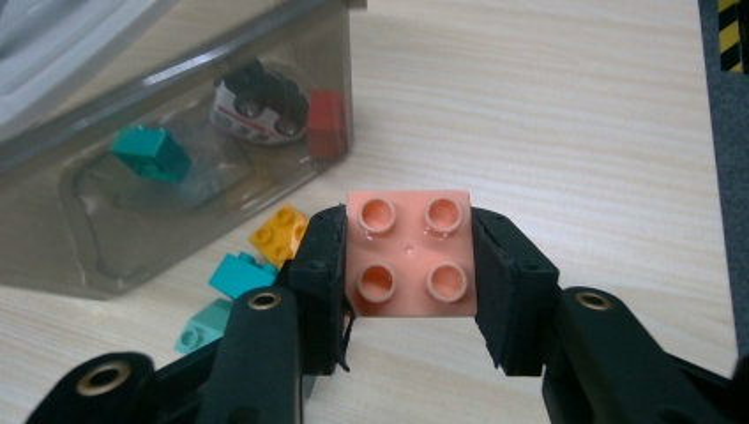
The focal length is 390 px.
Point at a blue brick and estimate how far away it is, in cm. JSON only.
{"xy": [241, 276], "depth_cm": 19.8}
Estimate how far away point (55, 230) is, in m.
0.156
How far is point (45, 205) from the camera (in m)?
0.142
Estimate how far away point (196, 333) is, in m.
0.186
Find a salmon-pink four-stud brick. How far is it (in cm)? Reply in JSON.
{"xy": [408, 244], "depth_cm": 9.5}
